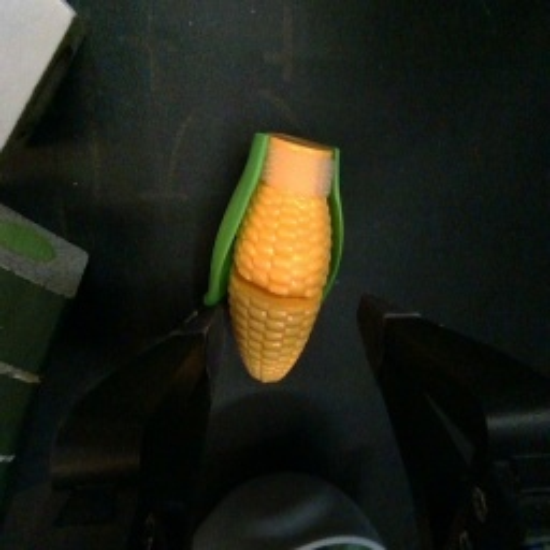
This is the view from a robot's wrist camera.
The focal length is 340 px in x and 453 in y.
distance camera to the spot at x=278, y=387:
17.4 centimetres.
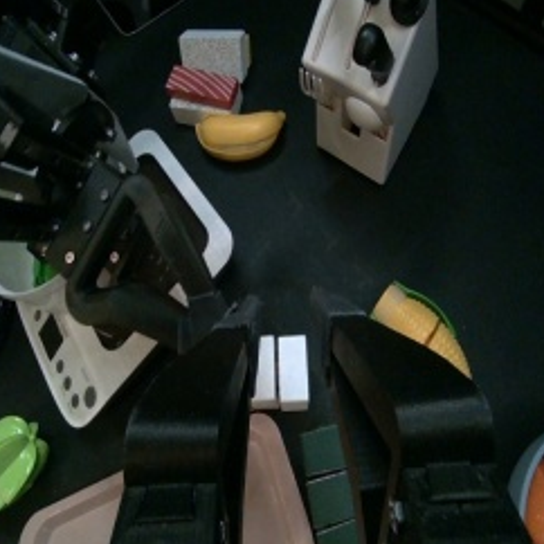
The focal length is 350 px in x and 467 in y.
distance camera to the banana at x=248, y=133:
33.2 centimetres.
